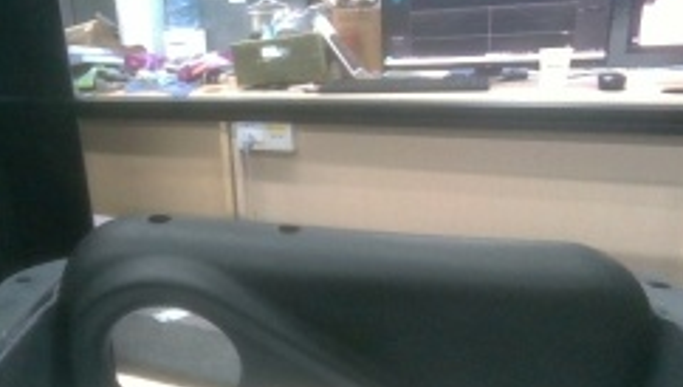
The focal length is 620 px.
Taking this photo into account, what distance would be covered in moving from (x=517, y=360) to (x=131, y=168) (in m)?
1.934

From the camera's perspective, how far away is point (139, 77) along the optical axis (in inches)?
79.21

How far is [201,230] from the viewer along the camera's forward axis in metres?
0.078

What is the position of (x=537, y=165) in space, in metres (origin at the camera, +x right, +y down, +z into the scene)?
(0.460, -0.064, 1.525)

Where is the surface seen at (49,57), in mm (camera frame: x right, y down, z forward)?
(-662, -309, 1355)

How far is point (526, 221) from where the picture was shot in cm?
158.3

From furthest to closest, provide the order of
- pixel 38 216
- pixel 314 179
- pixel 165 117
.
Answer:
pixel 314 179 → pixel 38 216 → pixel 165 117

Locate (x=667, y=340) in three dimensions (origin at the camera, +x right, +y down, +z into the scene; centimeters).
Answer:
(4.2, 1.9, 8.2)

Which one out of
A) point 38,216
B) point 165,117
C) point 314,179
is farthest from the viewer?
point 314,179

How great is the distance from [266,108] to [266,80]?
0.532 metres

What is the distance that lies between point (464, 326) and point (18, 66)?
1532 millimetres

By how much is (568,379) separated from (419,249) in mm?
26

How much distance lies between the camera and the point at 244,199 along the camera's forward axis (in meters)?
1.800

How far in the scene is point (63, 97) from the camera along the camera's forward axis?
4.501 feet

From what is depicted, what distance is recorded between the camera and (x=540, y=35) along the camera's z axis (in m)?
1.775

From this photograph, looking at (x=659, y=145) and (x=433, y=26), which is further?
(x=433, y=26)

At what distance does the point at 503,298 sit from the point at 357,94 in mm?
1601

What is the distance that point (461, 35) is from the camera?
6.001ft

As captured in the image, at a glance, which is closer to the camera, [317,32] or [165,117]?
[165,117]

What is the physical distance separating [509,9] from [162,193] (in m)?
1.129

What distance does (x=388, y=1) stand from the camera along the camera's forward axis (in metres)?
1.848

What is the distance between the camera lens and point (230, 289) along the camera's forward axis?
0.076 metres

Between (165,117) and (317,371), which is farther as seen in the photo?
(165,117)
